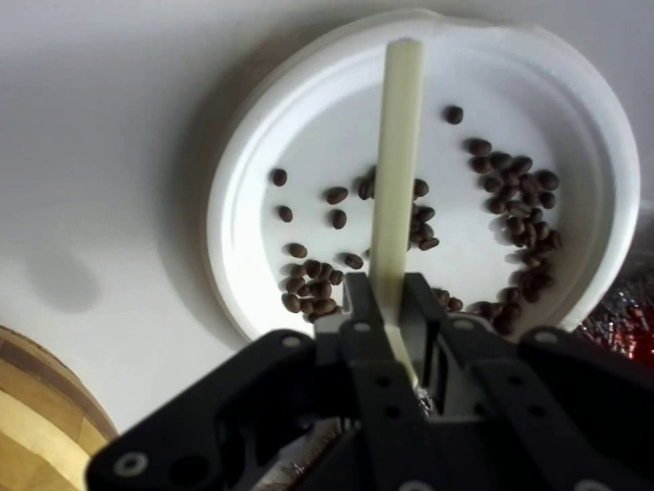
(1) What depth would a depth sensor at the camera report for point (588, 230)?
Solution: 278 mm
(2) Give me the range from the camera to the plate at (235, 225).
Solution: 268 mm
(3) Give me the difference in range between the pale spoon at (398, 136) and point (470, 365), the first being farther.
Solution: 40 mm
